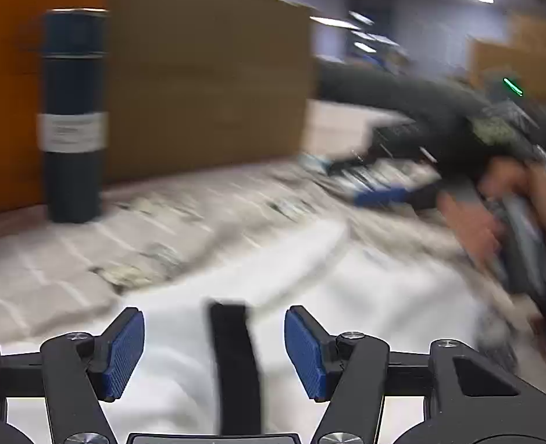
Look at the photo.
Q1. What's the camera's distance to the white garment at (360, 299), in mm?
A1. 301 mm

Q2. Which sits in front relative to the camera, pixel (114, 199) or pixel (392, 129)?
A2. Pixel (392, 129)

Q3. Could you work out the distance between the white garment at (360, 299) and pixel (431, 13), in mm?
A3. 6363 mm

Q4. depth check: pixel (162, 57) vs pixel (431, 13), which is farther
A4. Pixel (431, 13)

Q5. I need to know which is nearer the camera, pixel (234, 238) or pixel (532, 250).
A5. Pixel (532, 250)

